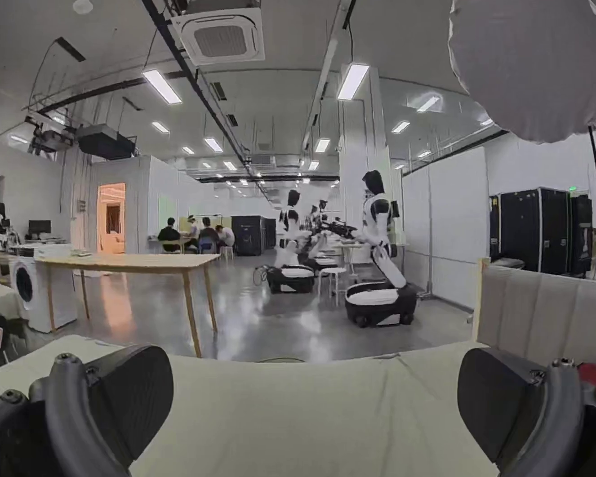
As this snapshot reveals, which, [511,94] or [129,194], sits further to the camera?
[129,194]

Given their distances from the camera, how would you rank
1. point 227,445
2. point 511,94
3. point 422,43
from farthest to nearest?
point 422,43, point 511,94, point 227,445

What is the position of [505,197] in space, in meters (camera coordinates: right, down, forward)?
(3.391, -0.652, 3.216)

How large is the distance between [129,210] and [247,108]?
16.030 feet

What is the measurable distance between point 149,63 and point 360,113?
5363 mm

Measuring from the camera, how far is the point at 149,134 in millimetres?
7897

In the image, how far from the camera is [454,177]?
2491 mm

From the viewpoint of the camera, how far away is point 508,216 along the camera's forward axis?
3177 mm

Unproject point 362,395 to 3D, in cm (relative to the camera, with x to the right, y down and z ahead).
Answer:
(19.3, 49.1, 68.2)

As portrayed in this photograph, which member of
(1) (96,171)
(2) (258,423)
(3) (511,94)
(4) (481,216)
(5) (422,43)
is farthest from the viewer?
(1) (96,171)

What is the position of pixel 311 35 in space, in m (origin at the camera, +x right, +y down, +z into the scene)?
(0.205, -4.327, 4.313)

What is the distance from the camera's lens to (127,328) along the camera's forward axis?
2.235 meters

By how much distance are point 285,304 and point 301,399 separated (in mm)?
2636

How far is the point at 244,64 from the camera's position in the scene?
5406 mm

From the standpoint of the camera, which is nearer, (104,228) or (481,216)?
(481,216)

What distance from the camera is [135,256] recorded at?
2.190 meters

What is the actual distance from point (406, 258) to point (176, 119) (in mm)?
8348

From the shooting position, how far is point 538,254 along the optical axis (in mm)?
2526

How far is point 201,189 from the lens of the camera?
8.627 m

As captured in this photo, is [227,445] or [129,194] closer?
[227,445]

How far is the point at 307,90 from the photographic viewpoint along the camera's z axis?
6559mm

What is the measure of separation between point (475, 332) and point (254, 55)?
3.659 metres

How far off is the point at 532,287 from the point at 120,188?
27.470 feet
